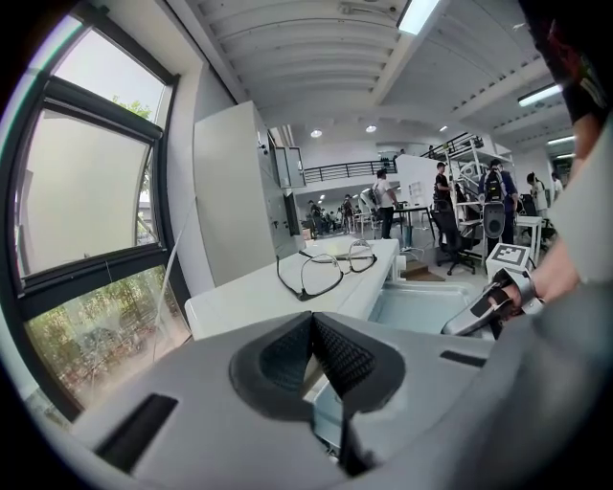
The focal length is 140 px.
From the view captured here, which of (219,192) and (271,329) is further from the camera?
(219,192)

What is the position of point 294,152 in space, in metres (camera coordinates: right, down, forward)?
(-0.139, -0.849, 1.259)

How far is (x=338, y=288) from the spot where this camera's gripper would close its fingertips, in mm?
59

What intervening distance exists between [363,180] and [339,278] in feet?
20.860

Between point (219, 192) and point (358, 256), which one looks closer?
point (358, 256)

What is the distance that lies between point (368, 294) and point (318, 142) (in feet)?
21.395

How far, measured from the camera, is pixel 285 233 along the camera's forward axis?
1120mm

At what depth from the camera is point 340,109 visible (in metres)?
1.657

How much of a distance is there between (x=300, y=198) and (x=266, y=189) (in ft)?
17.267

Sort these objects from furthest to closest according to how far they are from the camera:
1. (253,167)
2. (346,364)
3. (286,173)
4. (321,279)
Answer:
(286,173) > (253,167) > (321,279) > (346,364)

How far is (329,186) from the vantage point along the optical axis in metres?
5.625

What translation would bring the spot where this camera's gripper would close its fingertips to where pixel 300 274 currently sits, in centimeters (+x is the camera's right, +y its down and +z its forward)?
(-2.2, -0.1, 11.3)

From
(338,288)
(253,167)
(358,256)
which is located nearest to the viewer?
(338,288)

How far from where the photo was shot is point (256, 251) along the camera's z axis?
0.724 m

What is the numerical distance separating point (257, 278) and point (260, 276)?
11mm

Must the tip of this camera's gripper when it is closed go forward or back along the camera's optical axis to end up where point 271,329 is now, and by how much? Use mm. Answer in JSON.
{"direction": "back", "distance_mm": 37}

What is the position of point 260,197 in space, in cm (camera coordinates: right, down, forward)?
(-24.5, -21.7, 68.7)

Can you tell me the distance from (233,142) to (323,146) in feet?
18.908

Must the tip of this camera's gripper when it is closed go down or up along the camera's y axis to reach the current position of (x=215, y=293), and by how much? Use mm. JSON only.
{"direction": "down", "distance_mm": 36}

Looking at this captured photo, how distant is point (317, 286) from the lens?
0.562 ft

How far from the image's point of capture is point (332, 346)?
7.7 centimetres

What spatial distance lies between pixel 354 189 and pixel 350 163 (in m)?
1.091

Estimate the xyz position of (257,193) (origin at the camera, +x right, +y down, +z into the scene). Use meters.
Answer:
(-0.261, -0.237, 0.685)

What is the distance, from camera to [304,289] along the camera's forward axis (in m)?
0.155

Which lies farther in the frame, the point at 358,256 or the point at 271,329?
the point at 358,256

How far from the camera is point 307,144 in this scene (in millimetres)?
5251

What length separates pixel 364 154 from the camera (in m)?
5.307
